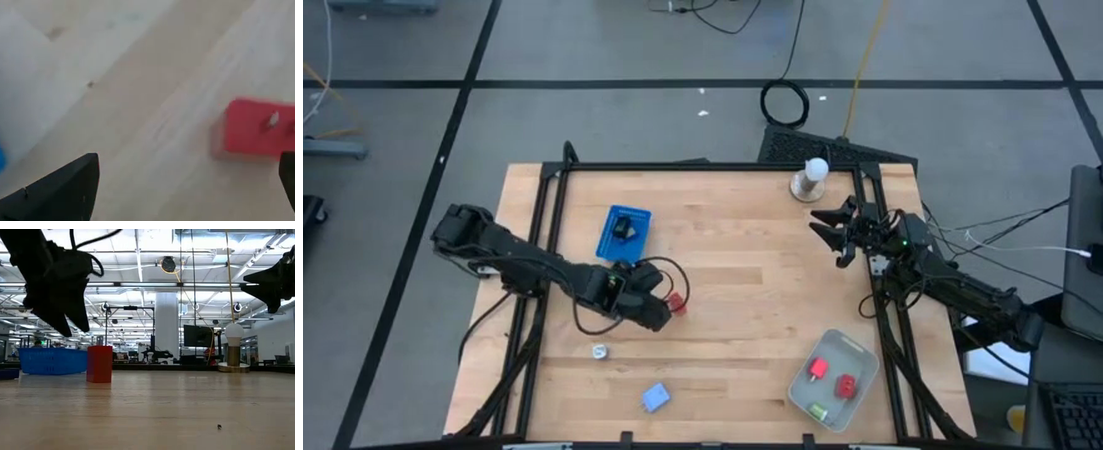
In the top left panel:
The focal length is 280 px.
> The red block @ <269, 130>: how far in front of the fingers, along the direction the hand points? Use a full sentence.
The along-axis distance from the fingertips to the red block @ <269, 130> works out to 0.022 m.
> Does the ray from the fingers go within 0.05 m of the red block @ <269, 130>?
yes
